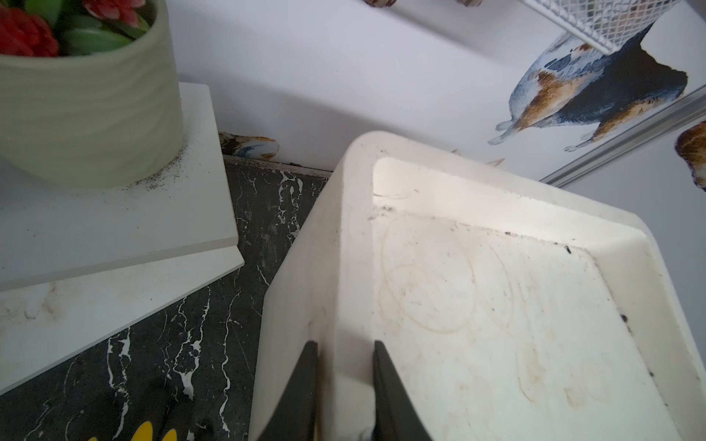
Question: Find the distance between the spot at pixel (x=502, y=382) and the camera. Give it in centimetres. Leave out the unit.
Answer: 13.3

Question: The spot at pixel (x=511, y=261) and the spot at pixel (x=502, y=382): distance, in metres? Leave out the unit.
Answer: 0.072

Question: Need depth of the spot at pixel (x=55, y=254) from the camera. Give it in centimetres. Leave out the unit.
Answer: 13.4

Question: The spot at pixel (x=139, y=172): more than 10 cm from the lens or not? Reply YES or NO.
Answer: YES

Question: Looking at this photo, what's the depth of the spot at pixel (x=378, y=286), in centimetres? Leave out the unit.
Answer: 13.0

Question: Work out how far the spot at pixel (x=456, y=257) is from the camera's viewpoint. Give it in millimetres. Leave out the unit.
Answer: 153

